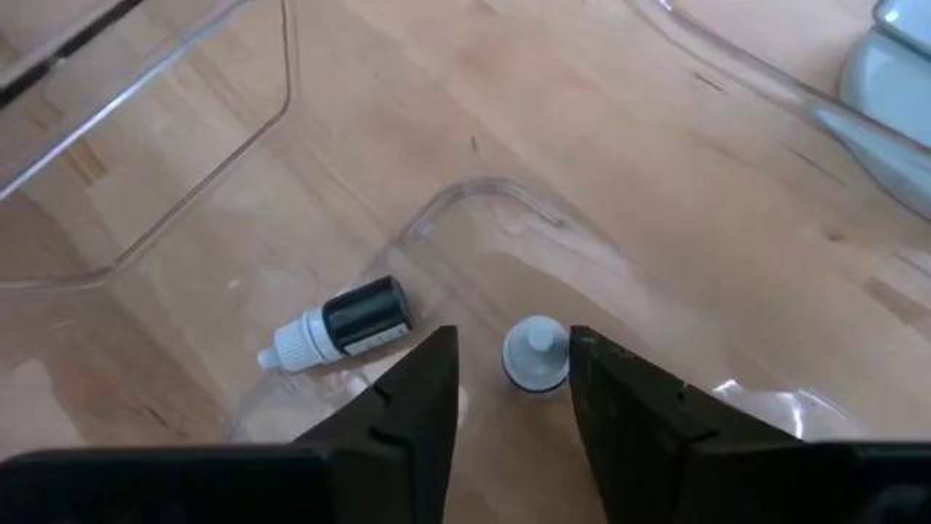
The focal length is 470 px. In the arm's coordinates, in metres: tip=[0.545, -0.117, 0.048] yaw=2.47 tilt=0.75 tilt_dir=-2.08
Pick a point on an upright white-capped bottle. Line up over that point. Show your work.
Upright white-capped bottle: at (537, 354)
Going straight down, the gripper lands at: (520, 349)
Error right in the image ≈ 0.004 m
Error up in the image ≈ -0.002 m
Image right, in the arm's axes = (cos(yaw), sin(yaw)) = (cos(2.47), sin(2.47)) = (-0.783, 0.622)
Image up, in the arm's axes = (-sin(yaw), cos(yaw)) = (-0.622, -0.783)
Move = error right × image right + error up × image up = 0.004 × (-0.783, 0.622) + (-0.002) × (-0.622, -0.783) = (-0.002, 0.004) m
Goal = tip + move = (0.545, -0.117) + (-0.002, 0.004) = (0.543, -0.113) m
Length of the move = √((-0.002)² + 0.004²) = 0.004 m
Lined up already (within 0.02 m)? 0.004 < 0.02, so yes
